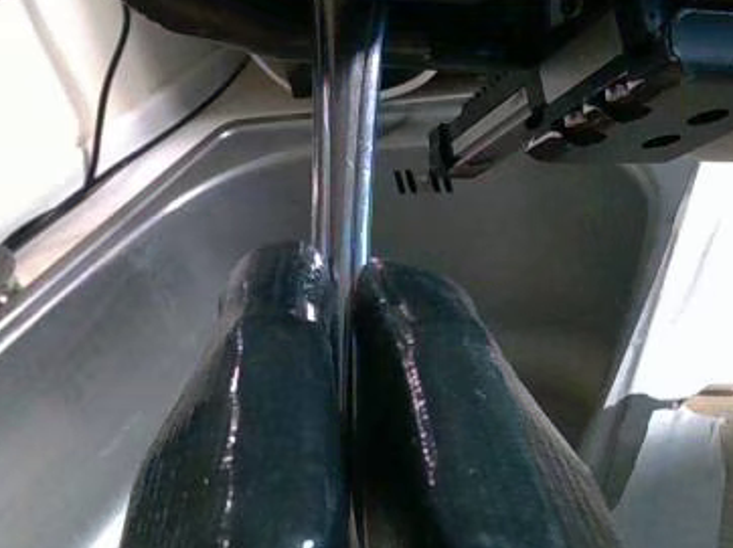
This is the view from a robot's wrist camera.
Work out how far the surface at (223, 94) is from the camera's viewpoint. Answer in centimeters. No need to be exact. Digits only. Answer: 77
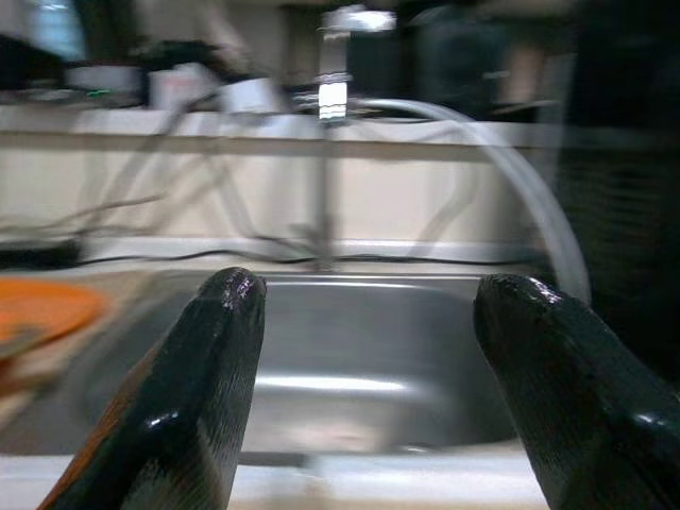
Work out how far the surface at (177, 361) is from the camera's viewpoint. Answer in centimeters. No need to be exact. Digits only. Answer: 6
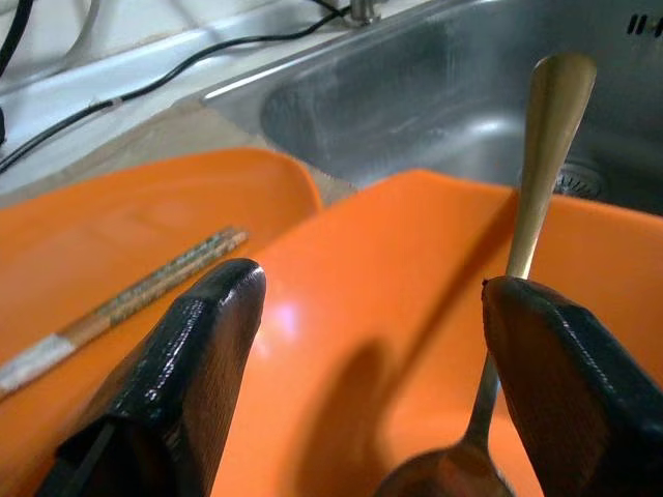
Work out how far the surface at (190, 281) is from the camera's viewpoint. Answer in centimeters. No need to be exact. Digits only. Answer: 22
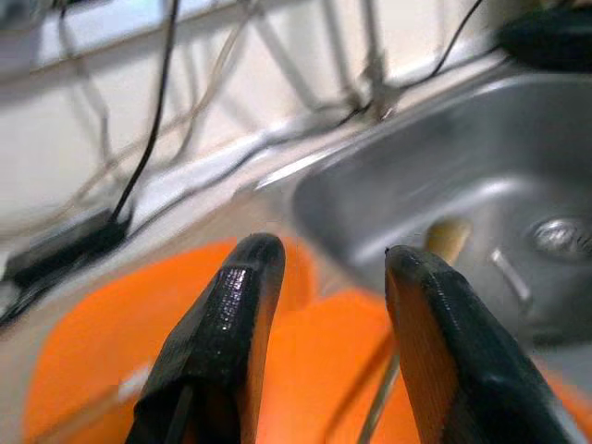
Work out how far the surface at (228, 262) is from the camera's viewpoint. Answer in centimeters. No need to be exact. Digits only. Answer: 8
